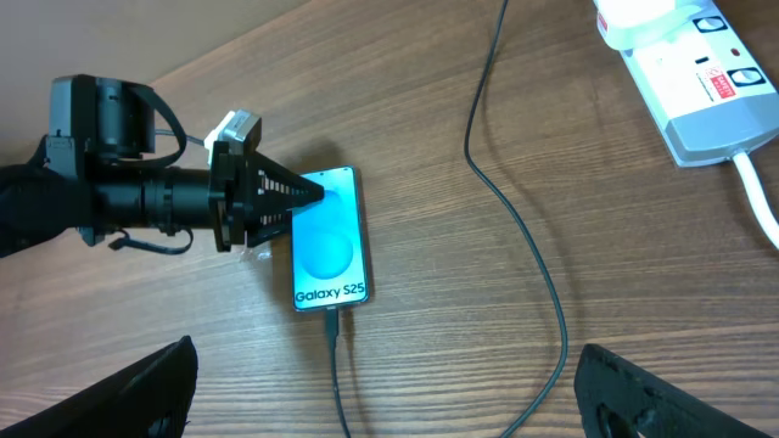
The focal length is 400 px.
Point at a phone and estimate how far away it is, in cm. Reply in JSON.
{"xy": [329, 242], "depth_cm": 37.6}
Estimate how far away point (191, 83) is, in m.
0.632
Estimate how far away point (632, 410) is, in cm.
7.4
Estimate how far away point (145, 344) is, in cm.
45.7
